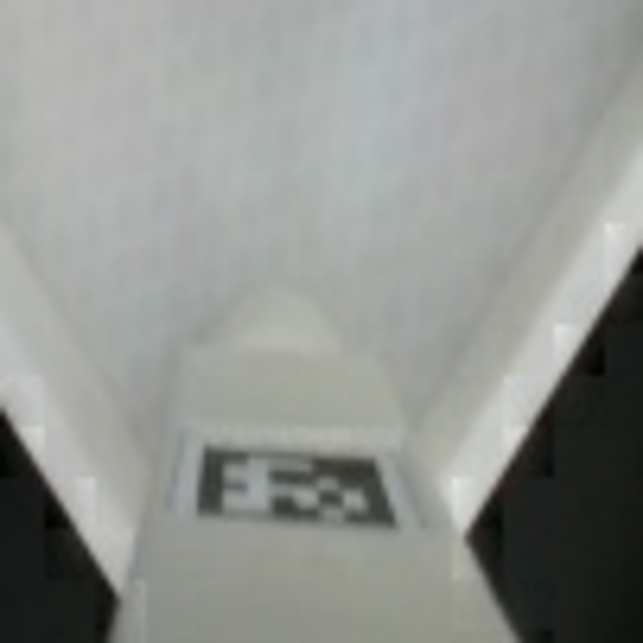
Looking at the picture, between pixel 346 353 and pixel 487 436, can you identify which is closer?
pixel 487 436

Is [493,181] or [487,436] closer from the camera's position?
[487,436]

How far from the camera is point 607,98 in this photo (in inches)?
7.35

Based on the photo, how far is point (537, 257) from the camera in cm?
18.0

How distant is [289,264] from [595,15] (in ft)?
0.20

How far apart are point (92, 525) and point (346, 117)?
0.206ft

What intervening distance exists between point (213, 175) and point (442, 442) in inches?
2.03

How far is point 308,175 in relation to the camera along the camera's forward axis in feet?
0.62

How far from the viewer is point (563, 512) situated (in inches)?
7.84

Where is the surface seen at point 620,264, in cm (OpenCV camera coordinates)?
(4.6, -0.5, 15.8)

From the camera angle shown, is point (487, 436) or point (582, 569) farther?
point (582, 569)

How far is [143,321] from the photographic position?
0.19 m

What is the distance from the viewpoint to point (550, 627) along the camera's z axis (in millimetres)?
201

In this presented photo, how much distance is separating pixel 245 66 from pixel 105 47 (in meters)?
0.03

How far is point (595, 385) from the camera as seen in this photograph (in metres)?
0.20

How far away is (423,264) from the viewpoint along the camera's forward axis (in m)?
0.19

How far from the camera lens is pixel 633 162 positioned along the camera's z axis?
0.16 m

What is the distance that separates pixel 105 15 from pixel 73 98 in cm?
1.1

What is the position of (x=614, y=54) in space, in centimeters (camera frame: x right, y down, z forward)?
(5.3, -2.7, 18.6)

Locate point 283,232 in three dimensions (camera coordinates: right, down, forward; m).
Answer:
(-0.007, -0.009, 0.190)

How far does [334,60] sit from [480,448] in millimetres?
51
